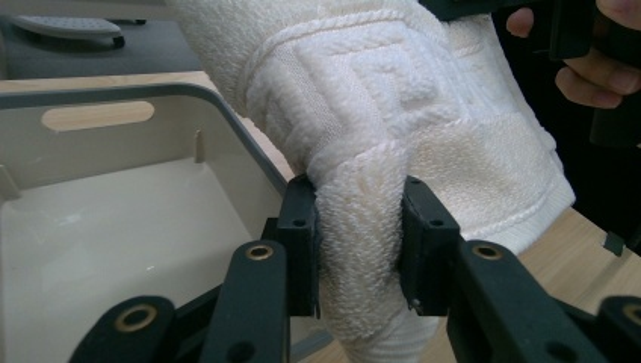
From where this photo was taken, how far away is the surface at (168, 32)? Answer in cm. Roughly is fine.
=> 188 cm
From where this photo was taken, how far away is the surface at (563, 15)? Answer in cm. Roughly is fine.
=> 17 cm
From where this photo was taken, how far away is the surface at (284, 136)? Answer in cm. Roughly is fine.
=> 10 cm
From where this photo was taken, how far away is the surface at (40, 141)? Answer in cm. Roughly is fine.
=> 27 cm
